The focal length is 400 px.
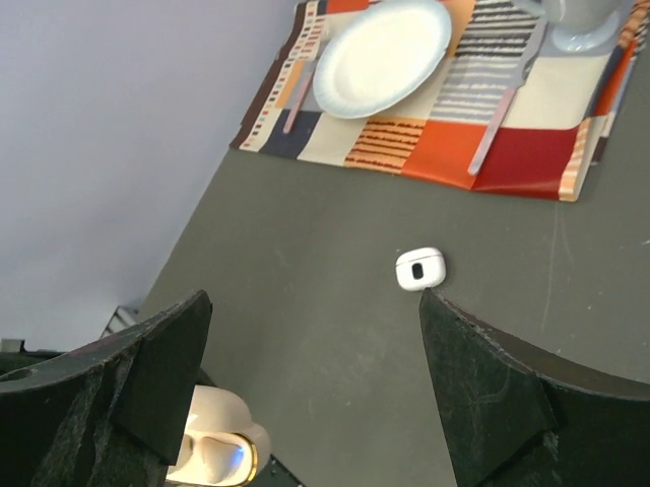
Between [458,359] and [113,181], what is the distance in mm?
669

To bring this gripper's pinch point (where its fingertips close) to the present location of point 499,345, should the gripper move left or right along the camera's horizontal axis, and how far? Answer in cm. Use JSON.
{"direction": "right", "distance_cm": 4.5}

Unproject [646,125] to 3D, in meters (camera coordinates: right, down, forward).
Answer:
(0.316, -0.119, 0.386)

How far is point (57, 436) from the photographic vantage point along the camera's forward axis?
62 millimetres

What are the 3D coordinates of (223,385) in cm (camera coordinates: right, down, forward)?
(-13.8, 19.0, 54.5)

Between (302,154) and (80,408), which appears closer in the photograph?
(80,408)

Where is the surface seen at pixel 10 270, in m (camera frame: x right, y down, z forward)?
(-0.462, 0.035, 0.579)

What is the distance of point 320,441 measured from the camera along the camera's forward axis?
44.5 cm

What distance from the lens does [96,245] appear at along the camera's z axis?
0.65 meters

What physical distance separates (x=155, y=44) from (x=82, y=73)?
0.403 ft

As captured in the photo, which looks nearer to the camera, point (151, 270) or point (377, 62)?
point (377, 62)

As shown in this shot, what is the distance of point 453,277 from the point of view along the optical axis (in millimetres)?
433

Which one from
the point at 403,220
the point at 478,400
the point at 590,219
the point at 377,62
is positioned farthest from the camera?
the point at 377,62

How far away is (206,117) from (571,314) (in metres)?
0.64

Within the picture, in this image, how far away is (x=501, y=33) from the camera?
1.654 ft

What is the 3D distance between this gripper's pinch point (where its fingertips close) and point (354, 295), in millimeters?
344

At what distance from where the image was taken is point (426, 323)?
0.464 feet

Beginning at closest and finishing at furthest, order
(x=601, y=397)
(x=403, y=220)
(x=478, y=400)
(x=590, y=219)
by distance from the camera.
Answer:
(x=601, y=397) < (x=478, y=400) < (x=590, y=219) < (x=403, y=220)

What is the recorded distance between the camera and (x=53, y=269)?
61.9 centimetres

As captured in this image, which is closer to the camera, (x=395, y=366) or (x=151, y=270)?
(x=395, y=366)

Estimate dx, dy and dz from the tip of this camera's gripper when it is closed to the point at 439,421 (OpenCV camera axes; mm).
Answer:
(116, 152, 241)

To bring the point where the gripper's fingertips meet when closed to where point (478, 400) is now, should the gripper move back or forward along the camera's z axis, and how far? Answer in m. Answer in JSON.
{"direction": "back", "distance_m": 0.054}

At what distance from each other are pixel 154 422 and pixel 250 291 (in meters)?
0.48

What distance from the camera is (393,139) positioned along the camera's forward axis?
53.5cm

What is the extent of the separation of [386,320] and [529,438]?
0.39 metres

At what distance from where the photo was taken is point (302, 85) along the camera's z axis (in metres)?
0.68

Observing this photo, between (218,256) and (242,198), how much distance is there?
0.339 ft
